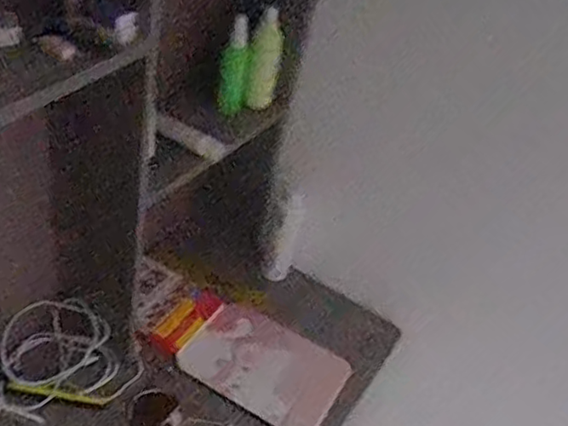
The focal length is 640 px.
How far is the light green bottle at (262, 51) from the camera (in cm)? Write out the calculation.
Endpoints: (272, 5), (258, 110)
Physical size ≈ 13.3 cm
Size in pixels = √((272 − 258)² + (110 − 5)²) = 106 px
Distance from the camera = focal length × physical size ÷ size in pixels = 640 × 13.3 ÷ 106 = 80.3 cm
